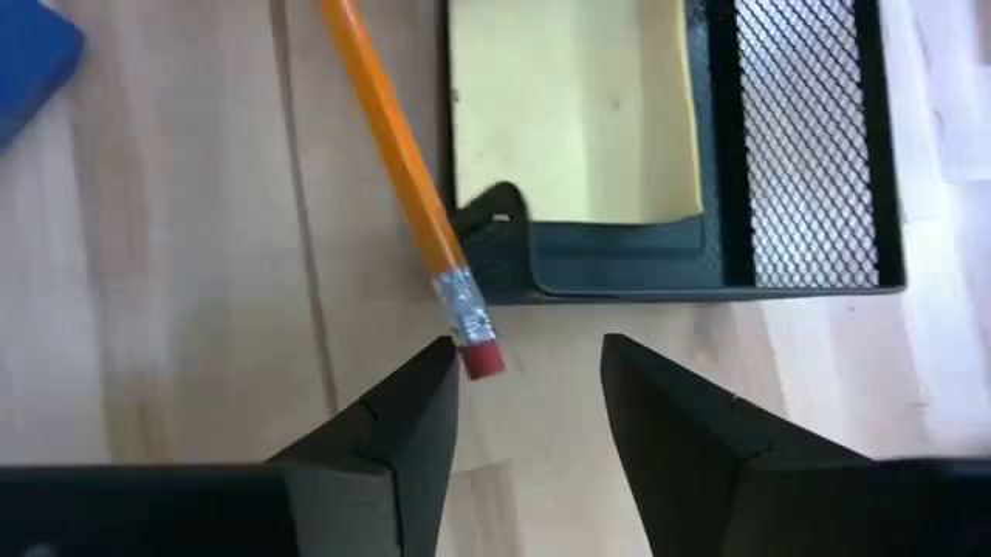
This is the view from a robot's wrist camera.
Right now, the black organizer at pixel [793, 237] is 9.1 cm from the gripper tips.
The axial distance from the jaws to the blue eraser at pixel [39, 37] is 1.5 cm.
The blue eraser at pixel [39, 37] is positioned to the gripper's left.
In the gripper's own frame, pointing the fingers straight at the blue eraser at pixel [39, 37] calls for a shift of 10.2 cm to the left and 6.5 cm up.
